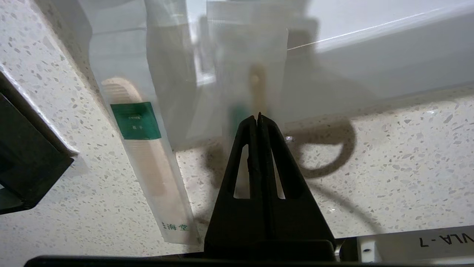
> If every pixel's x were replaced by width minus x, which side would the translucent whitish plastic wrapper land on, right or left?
right
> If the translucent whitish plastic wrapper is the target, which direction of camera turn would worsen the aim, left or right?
right
